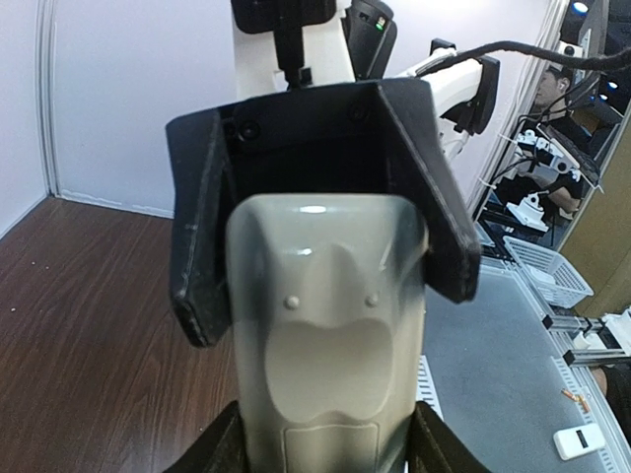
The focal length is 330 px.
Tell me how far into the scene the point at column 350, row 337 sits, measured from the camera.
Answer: 6.8 centimetres
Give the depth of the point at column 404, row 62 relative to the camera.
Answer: 54.5 centimetres
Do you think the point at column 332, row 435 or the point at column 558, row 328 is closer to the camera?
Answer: the point at column 332, row 435
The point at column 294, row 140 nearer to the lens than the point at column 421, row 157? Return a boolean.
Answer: false
